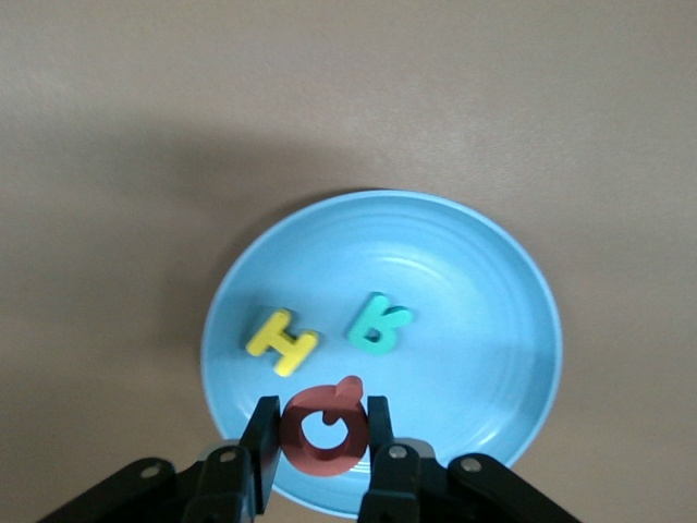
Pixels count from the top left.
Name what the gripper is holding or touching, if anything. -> A reddish, ring-shaped letter piece
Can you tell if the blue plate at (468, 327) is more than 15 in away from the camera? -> nope
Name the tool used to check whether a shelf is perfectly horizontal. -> A spirit level
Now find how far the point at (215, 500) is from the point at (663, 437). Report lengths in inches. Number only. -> 12.0
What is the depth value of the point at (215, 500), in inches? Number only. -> 3.6
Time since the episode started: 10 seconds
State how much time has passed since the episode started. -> 10 seconds have passed since the episode started.
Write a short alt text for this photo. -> Robot gripper with toy letters and a blue plate
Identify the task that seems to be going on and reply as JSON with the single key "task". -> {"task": "moving toy letters onto or off a blue plate"}
